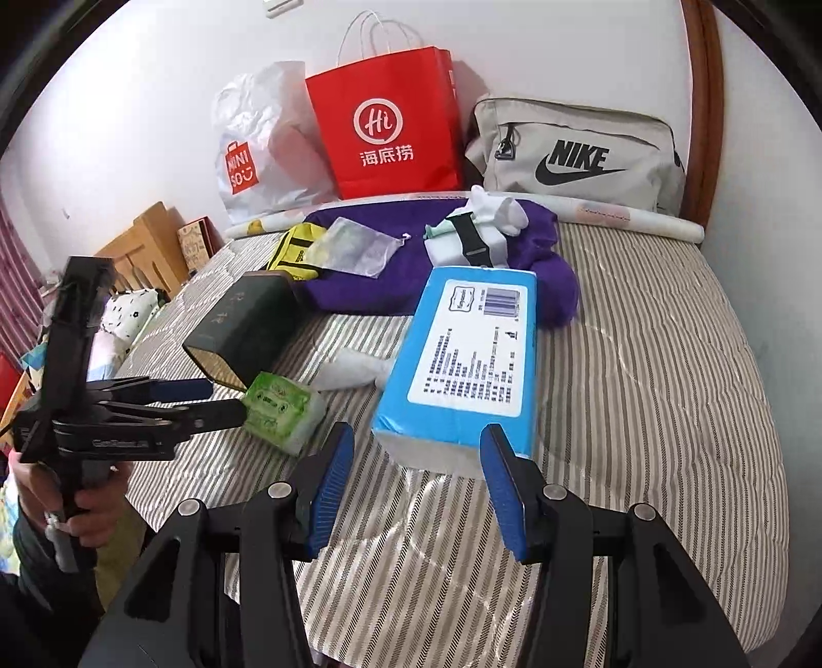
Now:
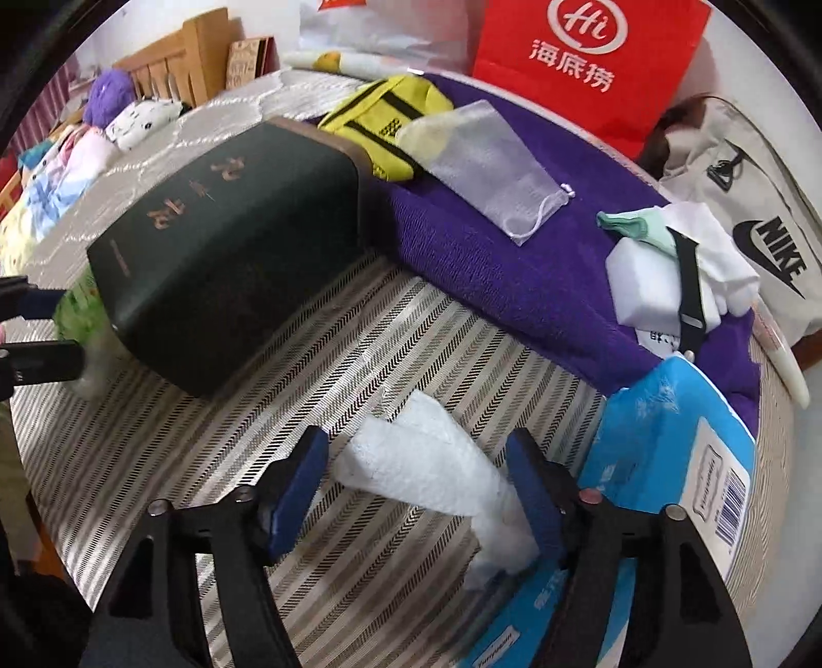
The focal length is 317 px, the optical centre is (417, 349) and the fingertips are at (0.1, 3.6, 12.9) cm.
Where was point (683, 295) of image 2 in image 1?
[463, 244]
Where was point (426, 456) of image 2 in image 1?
[351, 366]
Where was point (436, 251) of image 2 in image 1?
[337, 299]
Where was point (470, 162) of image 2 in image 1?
[342, 252]
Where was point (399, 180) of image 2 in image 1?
[312, 278]
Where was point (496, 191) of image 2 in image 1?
[358, 259]
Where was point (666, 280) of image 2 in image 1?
[452, 244]
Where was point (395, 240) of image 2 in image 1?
[317, 303]
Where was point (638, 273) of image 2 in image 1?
[433, 252]
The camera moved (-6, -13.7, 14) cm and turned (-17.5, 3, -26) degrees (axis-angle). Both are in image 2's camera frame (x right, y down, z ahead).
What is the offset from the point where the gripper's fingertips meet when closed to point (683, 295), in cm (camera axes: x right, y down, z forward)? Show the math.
Same point in image 1: (463, 244)
Lens distortion: too large to triangulate
Estimated depth ~ 13.7 cm
Right of the camera ~ 15.8 cm
Down from the camera ~ -3.2 cm
From the fingertips = (right, down, depth) - fingertips = (15.8, -3.2, 13.7) - (0.1, 3.6, 12.9) = (15.7, -6.8, 0.8) cm
Would the fingertips close on that exact spot? no
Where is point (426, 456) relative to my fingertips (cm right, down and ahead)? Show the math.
Same point in image 1: (351, 366)
Lens distortion: small
Without the rotation = (351, 366) rotated by (17.5, -3, 26) degrees = (352, 233)
Shift in y = 233 - 456 = -223 px
Pixels from centre = 233 - 349 = -116 px
Depth = (focal length * move down - pixels from centre * move ahead) / shift = (317 * (-13.7) - (-116) * 14) / (-223) = (-4342.9 - (-1624)) / (-223) = -2718.9 / (-223) = 12.2 cm
Right of the camera ~ 0.4 cm
Down from the camera ~ 4.3 cm
From the fingertips = (right, down, depth) - fingertips = (0.4, 4.3, 12.2) - (0.1, 3.6, 12.9) = (0.3, 0.7, -0.7) cm
Would the fingertips close on that exact spot? yes
